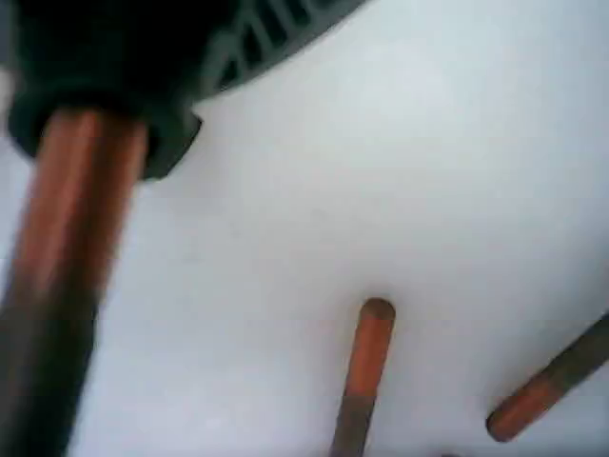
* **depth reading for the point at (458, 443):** 20.2 centimeters
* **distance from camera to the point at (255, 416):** 19.8 centimeters
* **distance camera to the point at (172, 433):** 19.6 centimeters
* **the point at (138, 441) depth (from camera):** 19.6 centimeters
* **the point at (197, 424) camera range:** 19.7 centimeters
